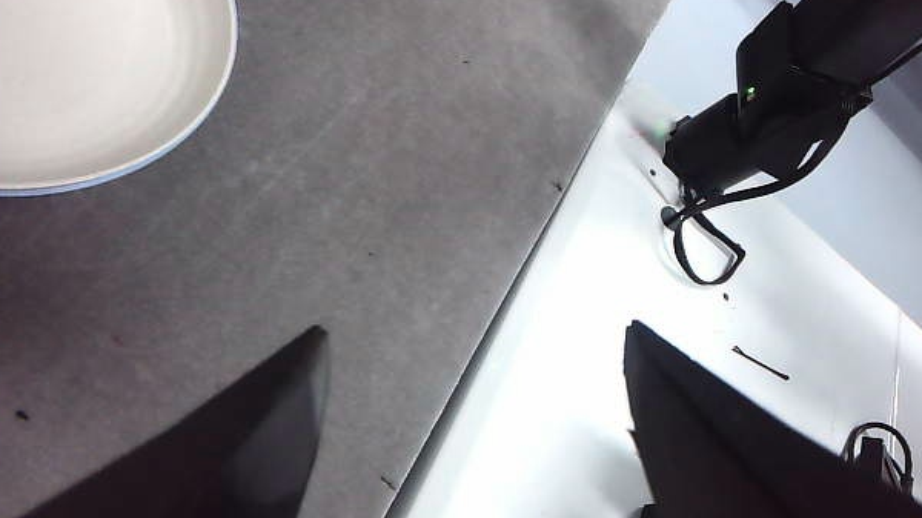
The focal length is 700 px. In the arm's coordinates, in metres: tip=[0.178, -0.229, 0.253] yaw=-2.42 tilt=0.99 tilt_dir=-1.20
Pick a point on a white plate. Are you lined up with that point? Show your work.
White plate: pixel (66, 8)
Where the gripper would land if lowered straight down: (234, 497)
Gap right in the image ≈ -0.118 m
Gap up in the image ≈ 0.199 m
Image right, in the arm's axes = (cos(yaw), sin(yaw)) = (cos(-2.42), sin(-2.42)) = (-0.751, -0.661)
Image up, in the arm's axes = (-sin(yaw), cos(yaw)) = (0.661, -0.751)
Move = gap right * image right + gap up * image up = -0.118 * (-0.751, -0.661) + 0.199 * (0.661, -0.751) = (0.220, -0.071) m
Target = tip + move = (0.178, -0.229) + (0.220, -0.071) = (0.398, -0.300) m
Length of the move = sqrt(0.220^2 + (-0.071)^2) = 0.231 m
Lined up (within 0.02 m)? 0.231 >= 0.02, so no
